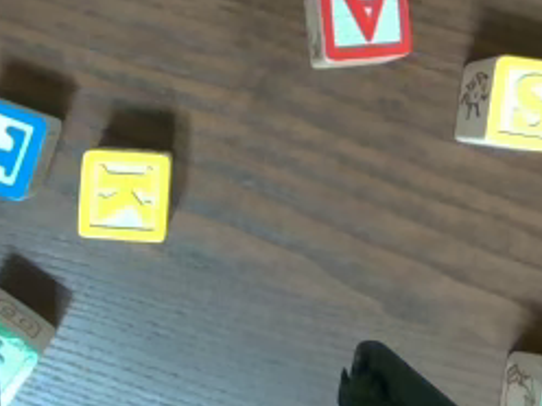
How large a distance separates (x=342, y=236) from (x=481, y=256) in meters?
0.053

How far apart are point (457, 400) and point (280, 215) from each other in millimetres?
98

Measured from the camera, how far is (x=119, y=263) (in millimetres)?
272

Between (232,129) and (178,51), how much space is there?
37 millimetres

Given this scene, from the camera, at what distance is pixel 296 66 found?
10.68 inches

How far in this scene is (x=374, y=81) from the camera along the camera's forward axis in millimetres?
275

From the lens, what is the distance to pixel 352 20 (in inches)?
9.53

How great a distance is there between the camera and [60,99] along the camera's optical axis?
262 millimetres

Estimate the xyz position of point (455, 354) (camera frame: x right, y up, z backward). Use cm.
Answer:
(6.8, -5.7, -29.0)

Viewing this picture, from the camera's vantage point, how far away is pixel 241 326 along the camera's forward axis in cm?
28.0

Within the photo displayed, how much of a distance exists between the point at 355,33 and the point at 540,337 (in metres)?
0.139

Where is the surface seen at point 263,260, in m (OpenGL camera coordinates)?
(-0.004, -0.022, -0.278)

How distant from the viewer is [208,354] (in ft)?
0.916

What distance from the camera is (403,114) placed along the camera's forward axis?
0.278 metres

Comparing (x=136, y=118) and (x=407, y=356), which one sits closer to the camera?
(x=136, y=118)

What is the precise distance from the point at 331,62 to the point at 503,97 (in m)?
0.059

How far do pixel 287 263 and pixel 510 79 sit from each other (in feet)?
0.337

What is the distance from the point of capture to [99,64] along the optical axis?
263 millimetres

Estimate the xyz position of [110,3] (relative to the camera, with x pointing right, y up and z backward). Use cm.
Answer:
(-6.1, 7.6, -26.1)

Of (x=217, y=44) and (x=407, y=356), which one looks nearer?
(x=217, y=44)

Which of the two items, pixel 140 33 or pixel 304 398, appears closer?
pixel 140 33
